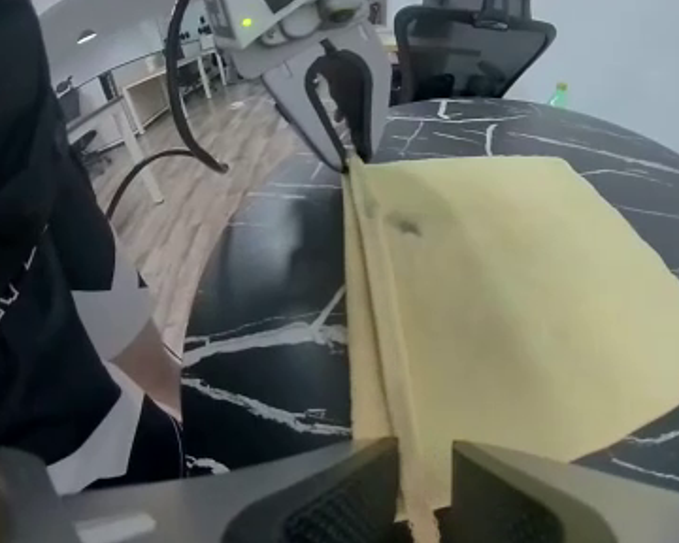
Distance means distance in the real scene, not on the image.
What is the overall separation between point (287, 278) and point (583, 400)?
18.3 cm

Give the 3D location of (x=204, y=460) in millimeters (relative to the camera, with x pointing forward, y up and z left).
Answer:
(118, -84, 68)

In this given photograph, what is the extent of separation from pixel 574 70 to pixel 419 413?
1.35 meters

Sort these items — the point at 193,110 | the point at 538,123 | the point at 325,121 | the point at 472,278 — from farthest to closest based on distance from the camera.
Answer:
the point at 193,110
the point at 538,123
the point at 325,121
the point at 472,278

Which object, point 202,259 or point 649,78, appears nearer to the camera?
point 649,78

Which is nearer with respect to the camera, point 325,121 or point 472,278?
point 472,278

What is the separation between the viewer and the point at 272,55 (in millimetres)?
176

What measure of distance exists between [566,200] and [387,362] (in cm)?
20.5

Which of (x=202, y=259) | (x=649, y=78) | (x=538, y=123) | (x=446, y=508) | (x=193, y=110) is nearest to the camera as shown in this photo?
(x=446, y=508)

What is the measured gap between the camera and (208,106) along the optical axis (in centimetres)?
381.2

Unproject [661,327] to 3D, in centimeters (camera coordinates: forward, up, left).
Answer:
(10.0, -3.1, -19.4)

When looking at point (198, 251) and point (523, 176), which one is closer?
point (523, 176)

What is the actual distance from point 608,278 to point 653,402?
85 mm

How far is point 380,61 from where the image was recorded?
7.83 inches

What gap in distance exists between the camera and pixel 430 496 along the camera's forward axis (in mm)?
95

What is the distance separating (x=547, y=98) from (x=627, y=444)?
111.6 cm

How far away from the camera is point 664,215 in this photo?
0.548 ft

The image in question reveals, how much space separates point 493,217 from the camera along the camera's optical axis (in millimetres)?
184

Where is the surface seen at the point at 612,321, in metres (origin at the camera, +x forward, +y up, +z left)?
(0.113, -0.027, -0.155)

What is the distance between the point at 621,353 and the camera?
3.94 inches

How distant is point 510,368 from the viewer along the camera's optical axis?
0.390 feet

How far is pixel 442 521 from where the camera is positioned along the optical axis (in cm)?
8.8

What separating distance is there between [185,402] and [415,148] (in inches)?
11.92
